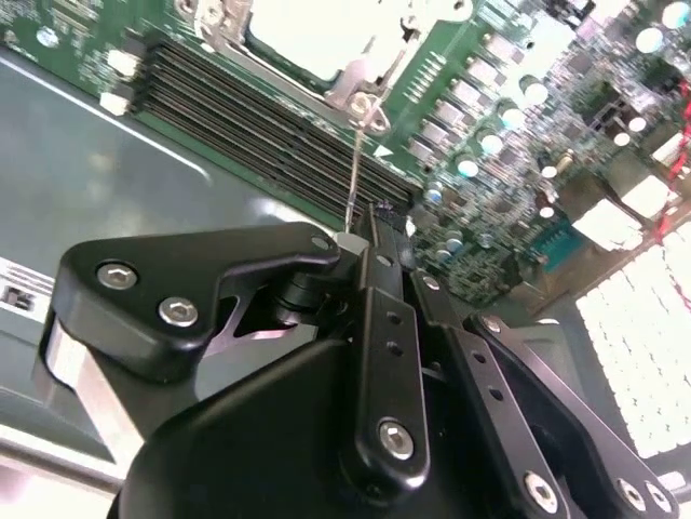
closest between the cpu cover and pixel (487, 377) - Pixel (487, 377)
